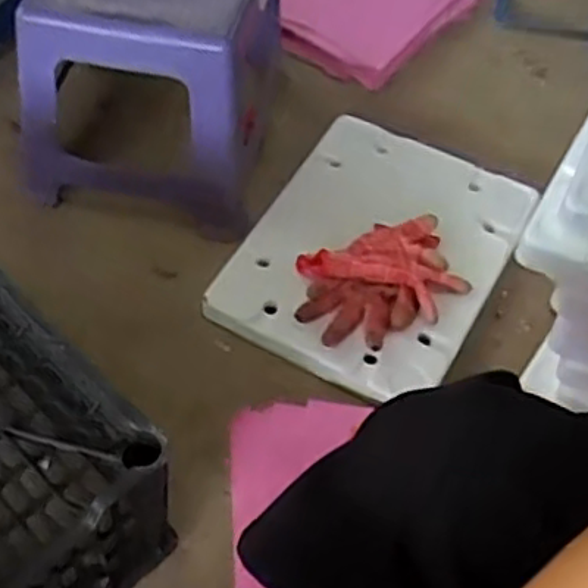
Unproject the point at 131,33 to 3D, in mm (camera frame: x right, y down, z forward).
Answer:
(-164, -259, 842)

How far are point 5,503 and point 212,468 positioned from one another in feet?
0.935

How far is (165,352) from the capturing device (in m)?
0.933

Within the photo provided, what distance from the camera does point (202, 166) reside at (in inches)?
39.50

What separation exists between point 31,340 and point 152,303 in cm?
24.8

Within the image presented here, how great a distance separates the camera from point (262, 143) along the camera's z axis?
1123 mm

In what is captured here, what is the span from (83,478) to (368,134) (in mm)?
657

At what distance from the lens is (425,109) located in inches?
47.96

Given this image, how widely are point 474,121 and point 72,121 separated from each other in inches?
21.90

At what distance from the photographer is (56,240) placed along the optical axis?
0.937 m

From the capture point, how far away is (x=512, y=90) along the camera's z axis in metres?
1.242

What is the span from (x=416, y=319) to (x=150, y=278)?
0.297 m

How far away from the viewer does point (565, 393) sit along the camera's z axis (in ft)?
2.765

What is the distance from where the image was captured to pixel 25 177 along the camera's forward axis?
996 mm

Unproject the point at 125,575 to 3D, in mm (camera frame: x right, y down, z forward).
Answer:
(-157, 264, 754)

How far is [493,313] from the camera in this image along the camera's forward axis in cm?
95.7

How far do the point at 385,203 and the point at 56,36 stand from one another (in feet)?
1.416

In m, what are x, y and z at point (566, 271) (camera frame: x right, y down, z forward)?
(0.221, -0.016, 0.747)
